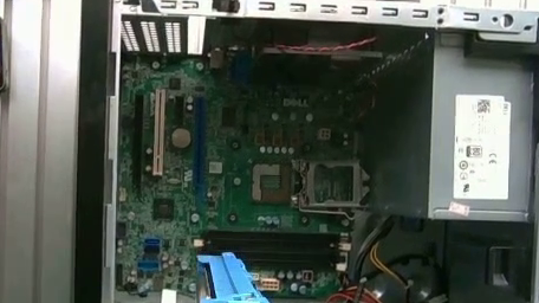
Which way across the photo must the white label at pixel (482,115) be dragged so that it reaches the motherboard at pixel (238,162)? Answer right or left.
left
in the photo, does the motherboard at pixel (238,162) have to go down or up to get to the white label at pixel (482,115)?
up
Quick check: is the white label at pixel (482,115) less than 3 in wide? Return a boolean.
True
